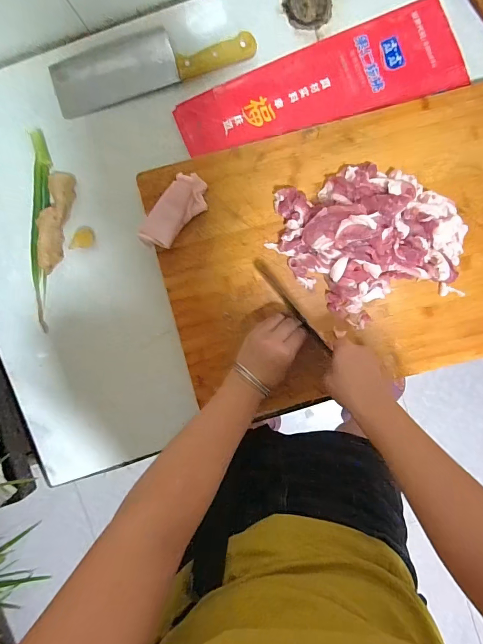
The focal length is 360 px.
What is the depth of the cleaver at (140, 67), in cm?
50.1
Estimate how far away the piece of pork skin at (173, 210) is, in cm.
48.7
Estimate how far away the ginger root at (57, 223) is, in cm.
51.2
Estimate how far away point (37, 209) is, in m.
0.509
